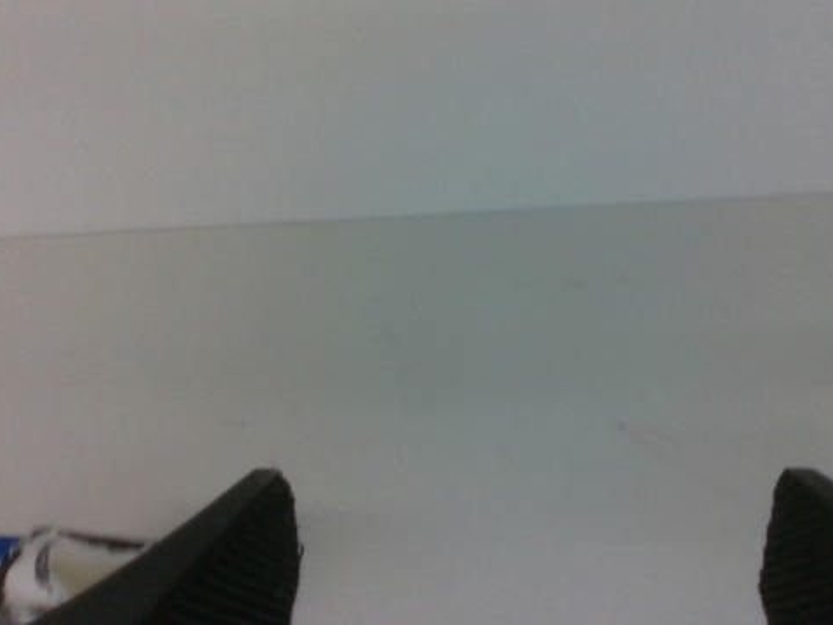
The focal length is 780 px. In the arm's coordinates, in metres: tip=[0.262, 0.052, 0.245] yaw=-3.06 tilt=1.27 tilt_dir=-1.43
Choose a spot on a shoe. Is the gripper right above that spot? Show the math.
Shoe: at (65, 565)
Spot straight below the gripper: below the picture
Gap right in the picture ≈ -0.250 m
Gap up in the picture ≈ 0.149 m
Picture right, in the arm's axes = (cos(yaw), sin(yaw)) = (cos(-3.06), sin(-3.06)) = (-0.997, -0.082)
Picture up, in the arm's axes = (-sin(yaw), cos(yaw)) = (0.082, -0.997)
Move = gap right * picture right + gap up * picture up = -0.250 * (-0.997, -0.082) + 0.149 * (0.082, -0.997) = (0.261, -0.128) m
Target = tip + move = (0.262, 0.052) + (0.261, -0.128) = (0.523, -0.076) m
Distance to move = sqrt(0.261^2 + (-0.128)^2) = 0.291 m
Lined up (within 0.02 m)? 0.291 >= 0.02, so no
